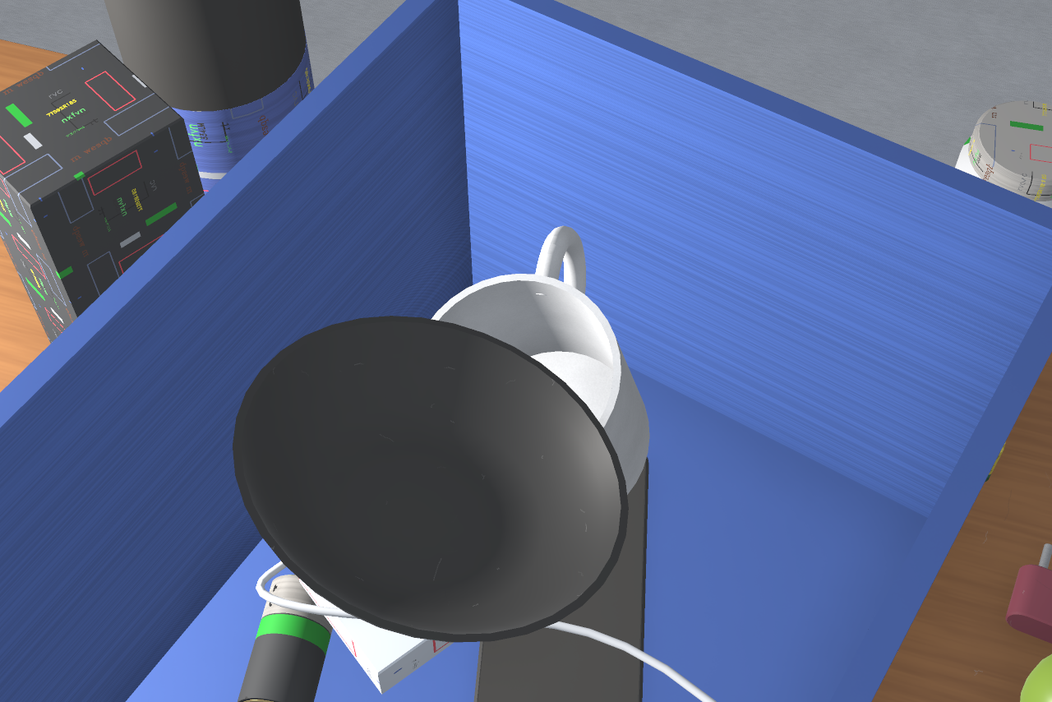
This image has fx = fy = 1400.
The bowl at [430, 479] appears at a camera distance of 20.9 in.
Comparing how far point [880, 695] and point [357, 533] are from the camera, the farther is point [880, 695].
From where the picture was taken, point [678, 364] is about 28.7 in away.
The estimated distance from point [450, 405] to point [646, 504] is 7.1 in.
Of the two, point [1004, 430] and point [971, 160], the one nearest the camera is point [1004, 430].
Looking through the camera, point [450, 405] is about 21.7 in away.
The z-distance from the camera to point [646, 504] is 27.5 in.
